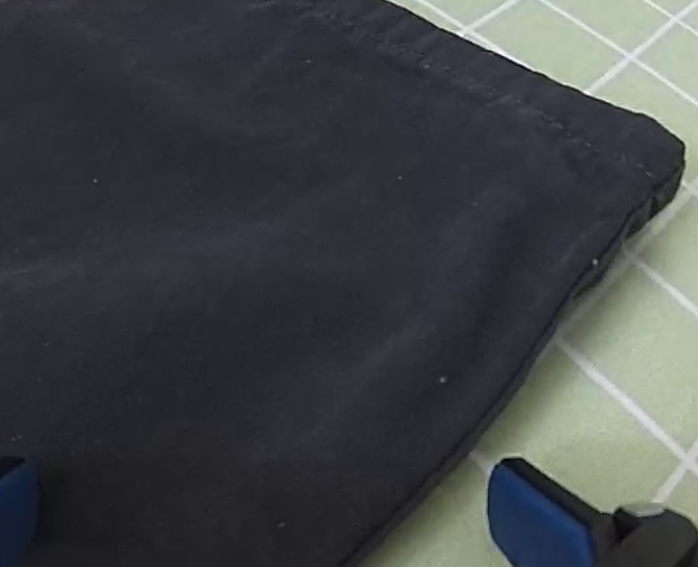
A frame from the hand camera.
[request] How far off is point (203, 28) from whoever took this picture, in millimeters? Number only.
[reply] 232
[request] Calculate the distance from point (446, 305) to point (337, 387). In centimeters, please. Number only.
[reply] 3.3
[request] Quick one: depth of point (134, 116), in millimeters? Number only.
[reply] 210
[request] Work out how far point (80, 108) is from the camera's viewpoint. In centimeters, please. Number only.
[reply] 21.0
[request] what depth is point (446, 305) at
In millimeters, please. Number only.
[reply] 183
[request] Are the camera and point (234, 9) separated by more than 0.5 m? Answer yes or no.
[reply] No.
